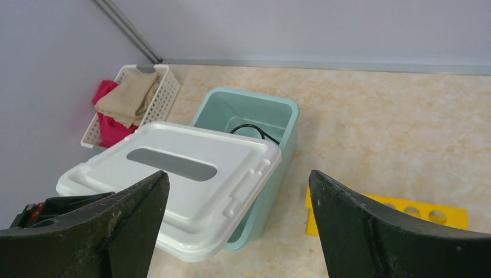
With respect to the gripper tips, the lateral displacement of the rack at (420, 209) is 26.9 cm to the right.
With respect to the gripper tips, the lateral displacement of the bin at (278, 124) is 7.9 cm to the right.
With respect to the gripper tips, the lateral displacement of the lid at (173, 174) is 9.4 cm to the left.
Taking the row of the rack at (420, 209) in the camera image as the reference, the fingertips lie above it.
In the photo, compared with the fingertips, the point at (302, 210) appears lower.
